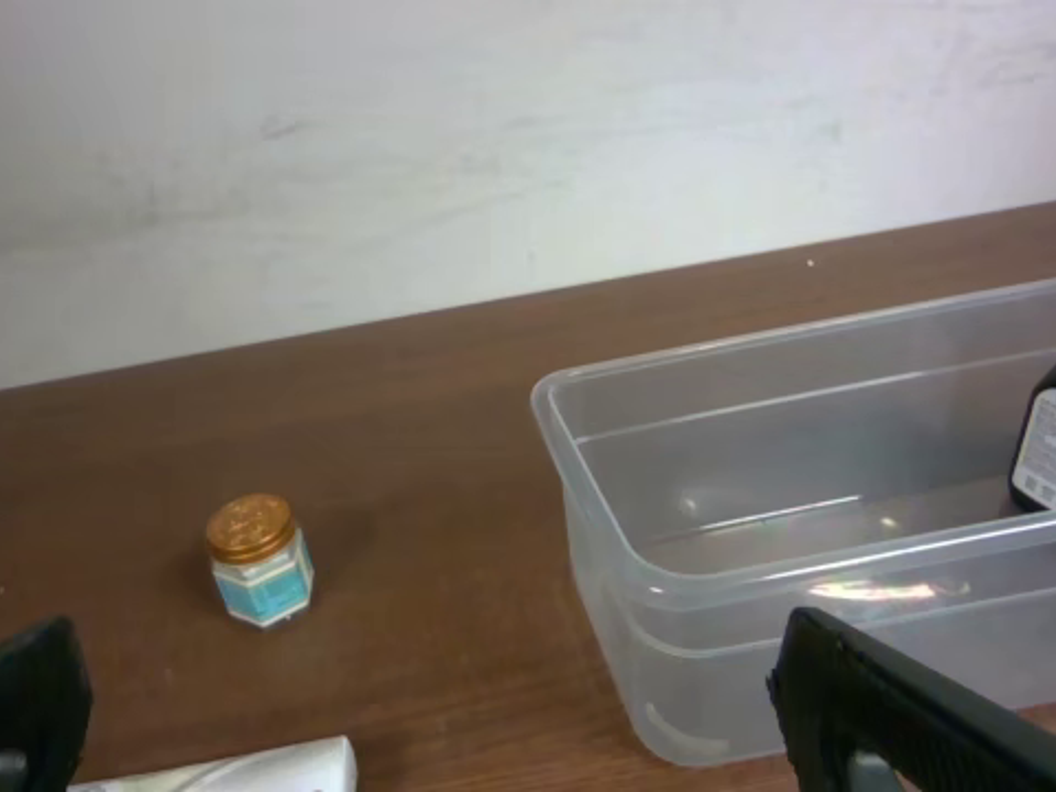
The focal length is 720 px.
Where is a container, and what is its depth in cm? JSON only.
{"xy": [784, 458], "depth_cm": 33.3}
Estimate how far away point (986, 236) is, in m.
0.60
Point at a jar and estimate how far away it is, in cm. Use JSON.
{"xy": [262, 568], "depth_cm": 31.5}
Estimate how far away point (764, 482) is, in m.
0.34
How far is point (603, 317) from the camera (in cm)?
56.7
